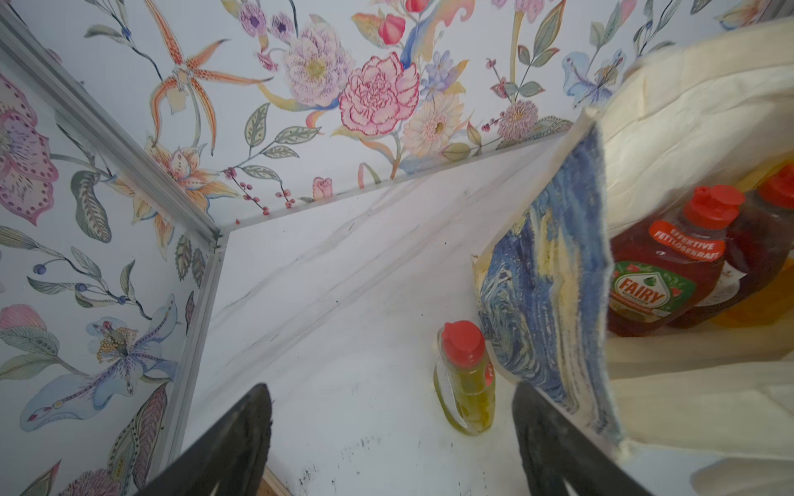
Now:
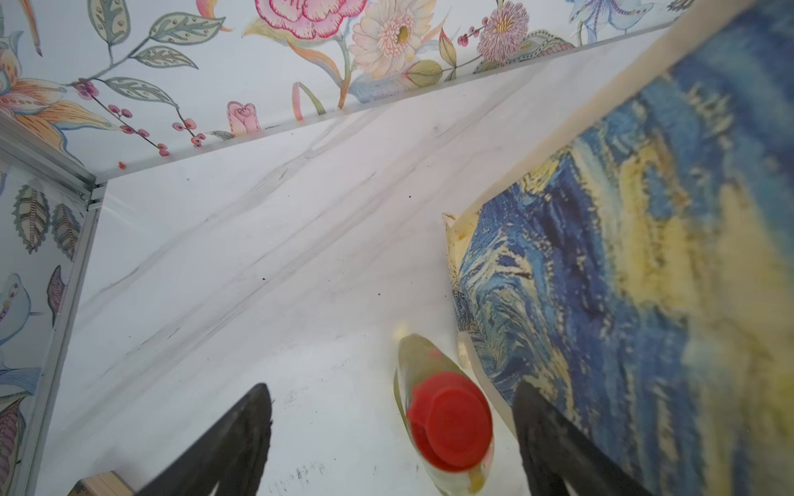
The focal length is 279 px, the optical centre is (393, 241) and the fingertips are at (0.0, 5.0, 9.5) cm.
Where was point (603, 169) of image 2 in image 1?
[537, 220]
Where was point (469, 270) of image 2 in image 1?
[486, 289]
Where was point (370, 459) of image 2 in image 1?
[414, 434]
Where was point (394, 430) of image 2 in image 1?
[434, 415]
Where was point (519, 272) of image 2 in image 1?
[507, 278]
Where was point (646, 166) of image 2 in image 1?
[547, 219]
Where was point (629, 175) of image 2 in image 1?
[543, 223]
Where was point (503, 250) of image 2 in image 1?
[502, 270]
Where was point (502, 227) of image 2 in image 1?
[503, 257]
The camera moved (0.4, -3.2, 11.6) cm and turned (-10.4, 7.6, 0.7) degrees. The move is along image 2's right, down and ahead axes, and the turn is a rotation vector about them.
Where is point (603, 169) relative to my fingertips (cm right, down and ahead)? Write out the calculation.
In image 1: (537, 220)
Lens distortion: small
Without the rotation = (537, 220) rotated by (10.4, -7.6, -0.7) degrees = (496, 169)
Shift in x = 496 - 603 = -107 px
Pixels from centre = 496 - 393 = 103 px
Depth = (focal length × move right - pixels from centre × move ahead) / shift = (279 × 0.4 - 103 × 11.6) / (-107) = (111.6 - 1194.8) / (-107) = -1083.2 / (-107) = 10.1 cm
Right of the camera = (x - centre x) × depth / focal length = (603 - 393) × 10.1 / 279 = 7.6 cm
Down from the camera = (y - centre y) × depth / focal length = (169 - 241) × 10.1 / 279 = -2.6 cm
From the fingertips = (right, down, depth) - fingertips = (7.6, -2.6, 10.1) - (0.0, 5.0, 9.5) = (7.6, -7.6, 0.6) cm
Between the fingers? no
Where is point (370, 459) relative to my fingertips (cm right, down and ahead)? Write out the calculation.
In image 1: (414, 434)
Lens distortion: small
Without the rotation = (414, 434) rotated by (10.4, -7.6, -0.7) degrees = (378, 367)
Shift in y = 367 - 459 = -92 px
Pixels from centre = 367 - 241 = 126 px
Depth = (focal length × move down - pixels from centre × move ahead) / shift = (279 × (-3.2) - 126 × 11.6) / (-92) = (-892.8 - 1461.6) / (-92) = -2354.4 / (-92) = 25.6 cm
Right of the camera ≈ -2.1 cm
Down from the camera ≈ 18.8 cm
From the fingertips = (right, down, depth) - fingertips = (-2.1, 18.8, 25.6) - (0.0, 5.0, 9.5) = (-2.1, 13.8, 16.1) cm
Between the fingers? no
